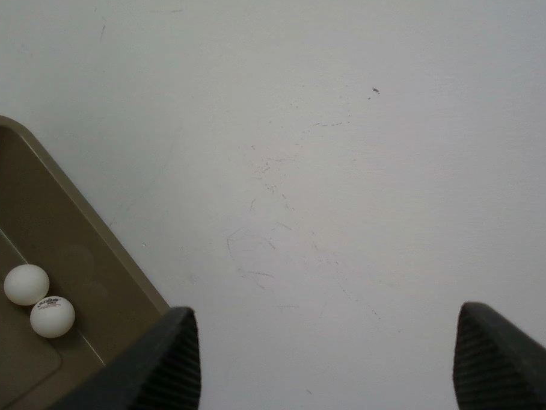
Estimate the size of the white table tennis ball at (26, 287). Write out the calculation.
Real span ≈ 3.9 cm
Edges: (26, 264), (26, 305)
Apparent span = 305 - 264 = 41 px
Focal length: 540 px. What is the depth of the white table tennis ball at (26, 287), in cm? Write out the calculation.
Distance = focal length · real span / apparent span = 540 · 3.9 / 41 = 51.4 cm
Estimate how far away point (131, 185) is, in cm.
54.3
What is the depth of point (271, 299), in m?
0.518
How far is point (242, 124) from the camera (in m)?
0.479
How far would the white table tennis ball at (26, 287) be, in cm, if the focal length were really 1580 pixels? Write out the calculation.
Distance = focal length · real span / apparent span = 1580 · 3.9 / 41 = 150.3 cm
